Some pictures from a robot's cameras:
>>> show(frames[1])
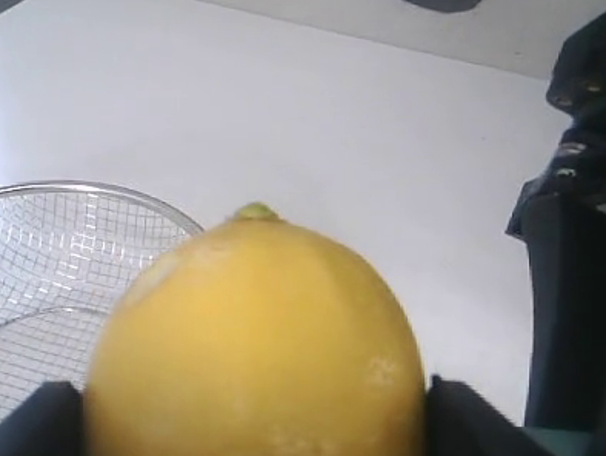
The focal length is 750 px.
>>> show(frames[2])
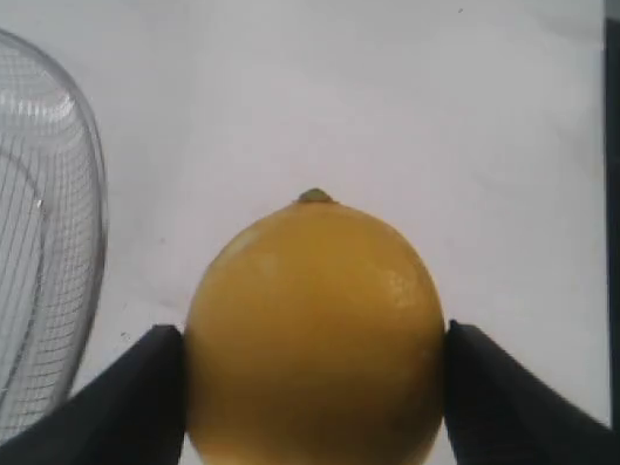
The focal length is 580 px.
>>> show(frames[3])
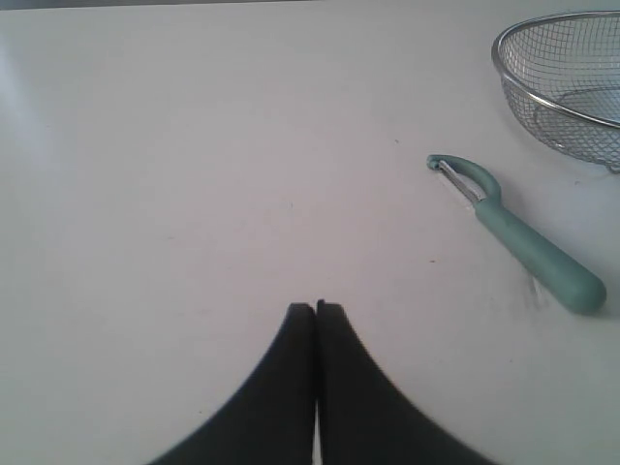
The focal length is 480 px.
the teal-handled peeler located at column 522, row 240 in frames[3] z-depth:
293 millimetres
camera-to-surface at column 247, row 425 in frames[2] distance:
101 millimetres
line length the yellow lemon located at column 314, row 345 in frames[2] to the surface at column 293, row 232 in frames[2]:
22 millimetres
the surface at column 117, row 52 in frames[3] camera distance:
531 millimetres
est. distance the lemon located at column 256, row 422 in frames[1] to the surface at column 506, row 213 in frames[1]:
467 millimetres
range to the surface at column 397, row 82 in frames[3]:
480 millimetres
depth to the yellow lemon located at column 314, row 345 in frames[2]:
98 millimetres
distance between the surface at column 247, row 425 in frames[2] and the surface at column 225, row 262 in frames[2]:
29 millimetres
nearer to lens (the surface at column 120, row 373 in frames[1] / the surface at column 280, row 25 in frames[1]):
The surface at column 120, row 373 in frames[1]
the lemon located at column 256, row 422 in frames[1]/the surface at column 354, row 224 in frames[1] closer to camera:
The lemon located at column 256, row 422 in frames[1]
